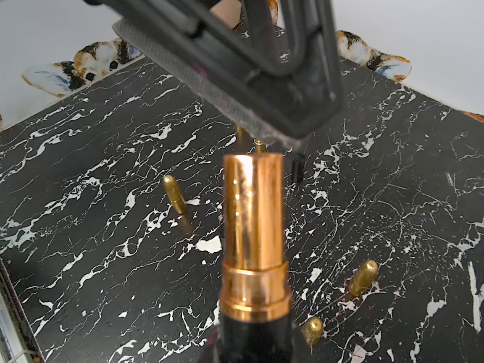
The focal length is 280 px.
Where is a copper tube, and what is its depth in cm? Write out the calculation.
Position in the image: (264, 261)
Edges: (224, 237), (283, 237)
Size in the image = 283 − 224 = 59 px
Physical size ≈ 1.4 cm
Distance from the camera = focal length × physical size ÷ size in the image = 280 × 1.4 ÷ 59 = 6.6 cm
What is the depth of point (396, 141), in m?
0.48
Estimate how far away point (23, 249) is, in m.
0.39
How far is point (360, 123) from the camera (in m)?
0.51
